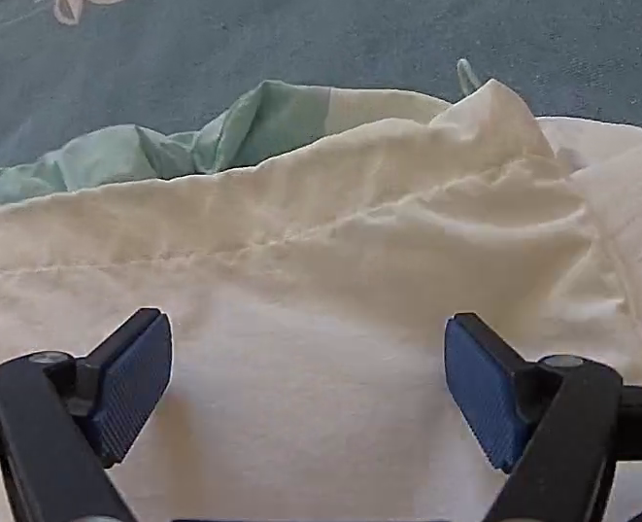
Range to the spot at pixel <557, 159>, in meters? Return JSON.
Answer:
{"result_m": 0.178}
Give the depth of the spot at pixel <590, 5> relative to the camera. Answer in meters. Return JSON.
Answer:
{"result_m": 0.249}
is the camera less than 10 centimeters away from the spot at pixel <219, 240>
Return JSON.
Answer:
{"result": false}
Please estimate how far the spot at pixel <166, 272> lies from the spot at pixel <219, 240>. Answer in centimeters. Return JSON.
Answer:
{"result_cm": 1.6}
